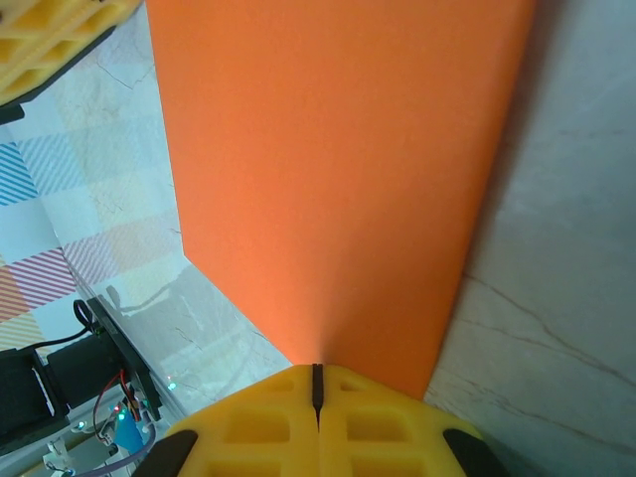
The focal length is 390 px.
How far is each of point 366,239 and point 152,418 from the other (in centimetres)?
44.9

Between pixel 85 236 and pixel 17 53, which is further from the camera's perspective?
pixel 85 236

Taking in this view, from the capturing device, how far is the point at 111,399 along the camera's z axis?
0.417 m

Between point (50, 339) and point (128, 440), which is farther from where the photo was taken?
point (50, 339)

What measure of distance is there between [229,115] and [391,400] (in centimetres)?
6.6

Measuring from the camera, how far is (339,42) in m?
0.055

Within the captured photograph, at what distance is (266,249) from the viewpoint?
0.305 ft

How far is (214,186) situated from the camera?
4.03 inches

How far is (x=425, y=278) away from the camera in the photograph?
0.192 ft

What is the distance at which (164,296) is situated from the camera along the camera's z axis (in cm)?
19.5

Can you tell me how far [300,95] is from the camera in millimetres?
65

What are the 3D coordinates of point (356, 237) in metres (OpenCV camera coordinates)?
(0.007, -0.001, 0.067)

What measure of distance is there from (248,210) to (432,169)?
0.171 ft

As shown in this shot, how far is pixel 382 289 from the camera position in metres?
0.067

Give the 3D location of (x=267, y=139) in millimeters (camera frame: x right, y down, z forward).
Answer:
(-9, -20, 76)

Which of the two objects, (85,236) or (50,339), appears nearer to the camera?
(85,236)

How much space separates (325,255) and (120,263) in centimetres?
22.3

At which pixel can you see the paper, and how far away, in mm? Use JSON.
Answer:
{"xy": [338, 169], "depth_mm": 64}
